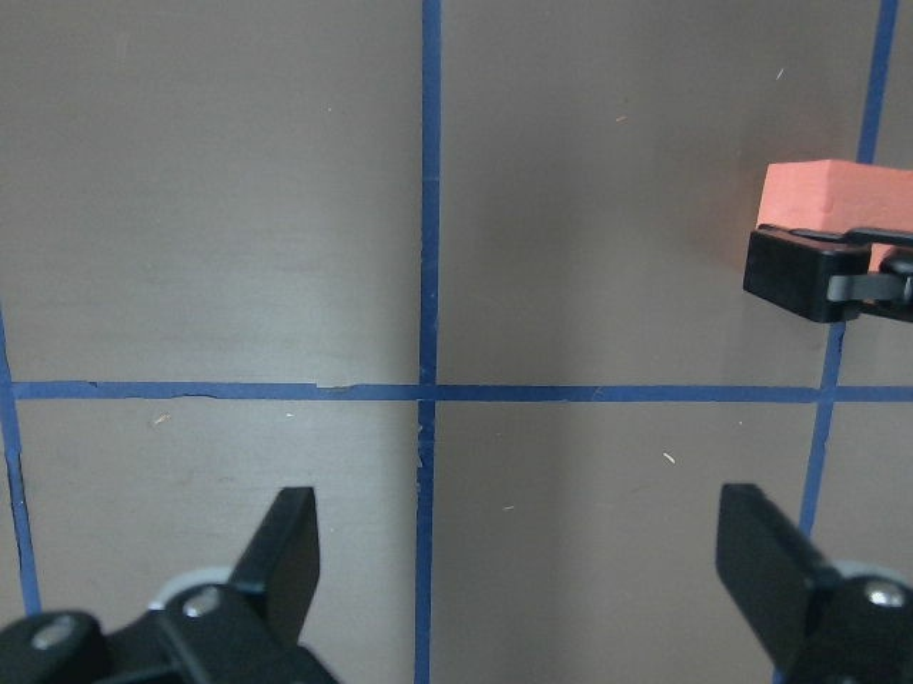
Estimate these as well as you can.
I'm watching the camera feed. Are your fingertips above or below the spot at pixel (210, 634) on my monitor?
Above.
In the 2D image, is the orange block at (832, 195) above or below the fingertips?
Above.
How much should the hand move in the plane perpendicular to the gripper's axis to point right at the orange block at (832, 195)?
15.5 centimetres right, then 7.3 centimetres up.
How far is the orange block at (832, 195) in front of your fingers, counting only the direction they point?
About 17.4 centimetres.
